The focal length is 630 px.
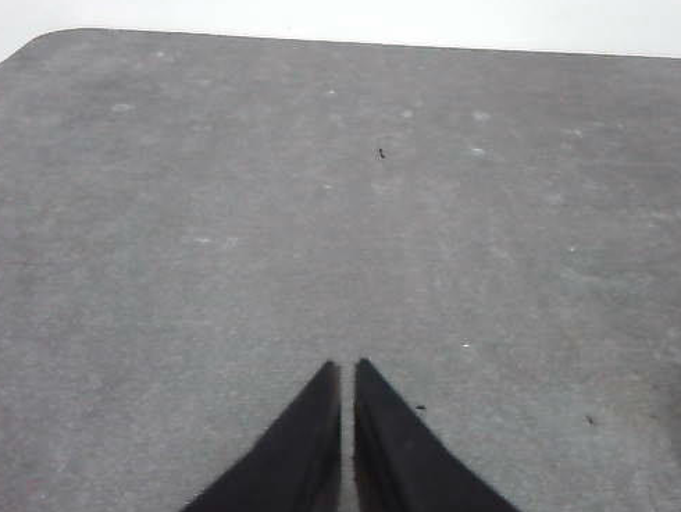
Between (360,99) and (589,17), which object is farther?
(589,17)

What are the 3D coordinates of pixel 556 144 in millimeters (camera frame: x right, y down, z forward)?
(174, -90, 503)

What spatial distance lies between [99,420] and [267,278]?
0.113 metres

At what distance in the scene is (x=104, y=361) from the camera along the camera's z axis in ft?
0.935

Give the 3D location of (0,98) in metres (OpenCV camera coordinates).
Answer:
(-0.277, -0.129, 0.515)

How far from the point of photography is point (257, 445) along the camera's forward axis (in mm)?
91

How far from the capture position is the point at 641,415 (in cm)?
27.6

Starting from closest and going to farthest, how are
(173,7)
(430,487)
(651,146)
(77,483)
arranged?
(430,487) < (77,483) < (651,146) < (173,7)

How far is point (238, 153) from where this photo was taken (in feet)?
1.503

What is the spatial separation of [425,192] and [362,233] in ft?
0.231

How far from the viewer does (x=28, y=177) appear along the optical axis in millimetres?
413

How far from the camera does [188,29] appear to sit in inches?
26.83

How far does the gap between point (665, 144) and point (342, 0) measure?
35.6 centimetres

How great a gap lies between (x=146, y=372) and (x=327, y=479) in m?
0.199

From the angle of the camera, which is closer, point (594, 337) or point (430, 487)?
point (430, 487)

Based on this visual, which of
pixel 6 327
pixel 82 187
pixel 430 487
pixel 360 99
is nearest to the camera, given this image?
pixel 430 487

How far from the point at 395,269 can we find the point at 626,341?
0.401 feet

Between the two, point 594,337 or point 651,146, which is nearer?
point 594,337

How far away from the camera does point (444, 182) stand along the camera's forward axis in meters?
0.440

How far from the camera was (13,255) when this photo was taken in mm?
344

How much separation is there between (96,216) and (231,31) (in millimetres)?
377

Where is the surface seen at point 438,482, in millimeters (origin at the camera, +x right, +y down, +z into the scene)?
(12, 28, 80)

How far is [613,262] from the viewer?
37.0 centimetres
